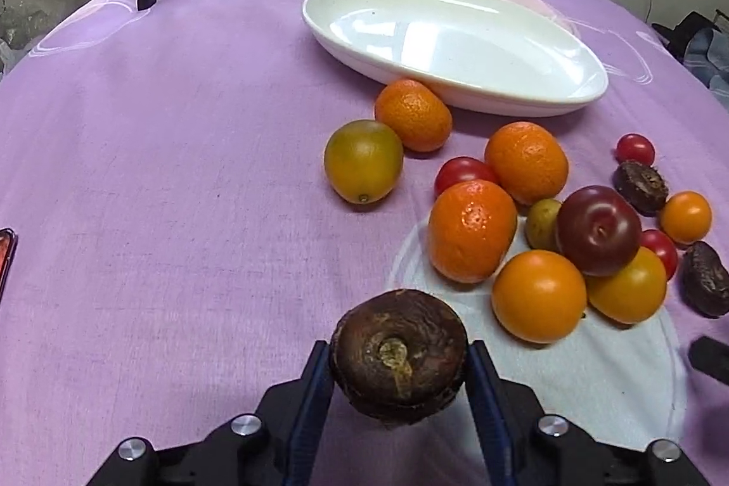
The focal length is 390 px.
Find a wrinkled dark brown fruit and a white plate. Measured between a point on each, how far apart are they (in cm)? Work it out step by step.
Wrinkled dark brown fruit: at (398, 346), depth ≈ 10.7 cm
White plate: at (490, 54), depth ≈ 29.8 cm
Gap in the image plane ≈ 21.4 cm
Depth gap = 29.8 - 10.7 = 19.1 cm
Distance = √(gap in the image plane² + depth gap²) = √(21.4² + 19.1²) = 28.7 cm
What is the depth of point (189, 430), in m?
0.12
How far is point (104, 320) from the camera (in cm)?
13.1
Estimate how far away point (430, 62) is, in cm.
27.1
